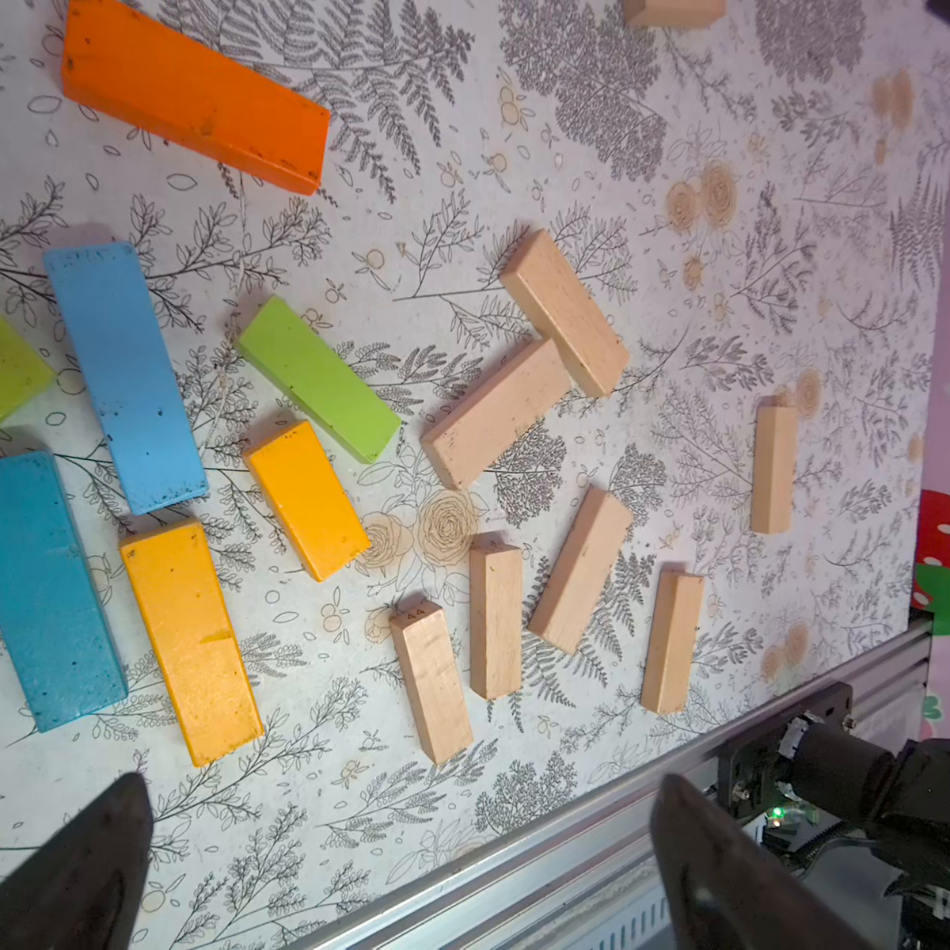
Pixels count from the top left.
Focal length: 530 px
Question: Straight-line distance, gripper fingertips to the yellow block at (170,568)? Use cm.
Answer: 14.0 centimetres.

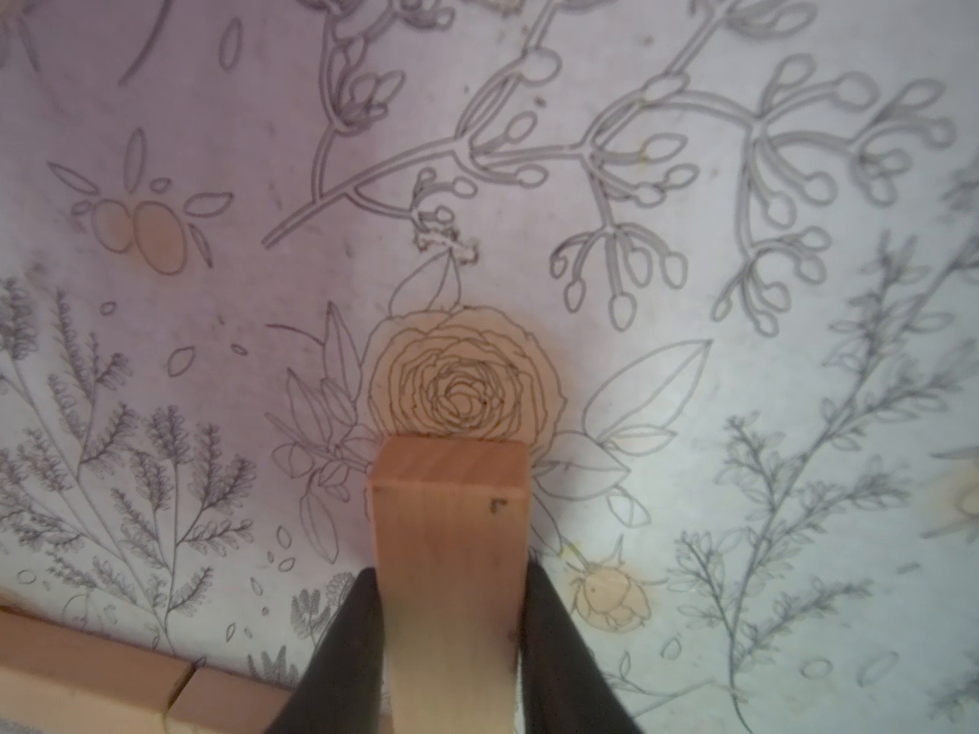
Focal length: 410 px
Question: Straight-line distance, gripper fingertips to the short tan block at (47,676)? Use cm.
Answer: 13.3 centimetres.

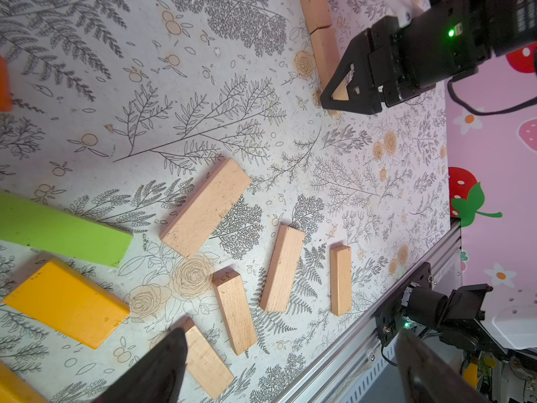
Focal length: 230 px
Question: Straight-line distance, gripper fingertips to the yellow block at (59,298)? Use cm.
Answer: 16.0 centimetres.

